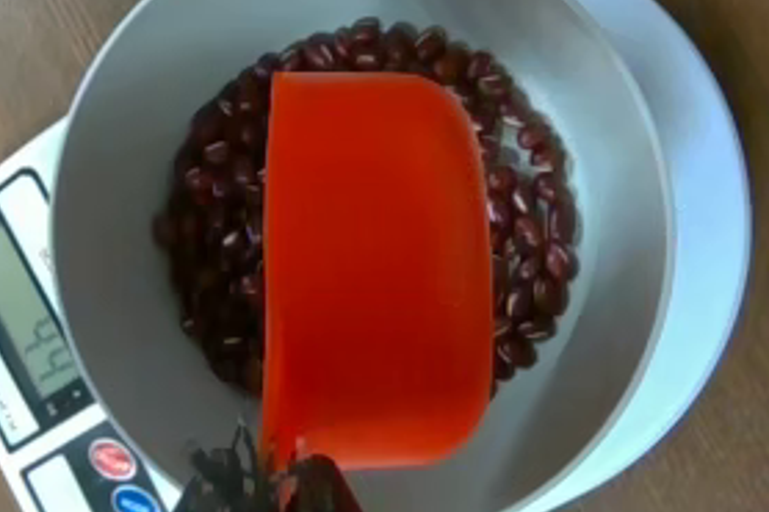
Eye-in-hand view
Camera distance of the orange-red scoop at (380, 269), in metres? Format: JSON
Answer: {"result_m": 0.109}
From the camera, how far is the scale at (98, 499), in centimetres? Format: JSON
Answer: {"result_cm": 25.6}
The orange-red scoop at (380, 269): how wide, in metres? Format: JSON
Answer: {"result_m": 0.028}
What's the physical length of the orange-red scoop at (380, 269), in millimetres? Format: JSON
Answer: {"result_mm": 51}
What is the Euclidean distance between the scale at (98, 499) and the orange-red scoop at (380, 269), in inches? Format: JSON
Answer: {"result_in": 7.1}
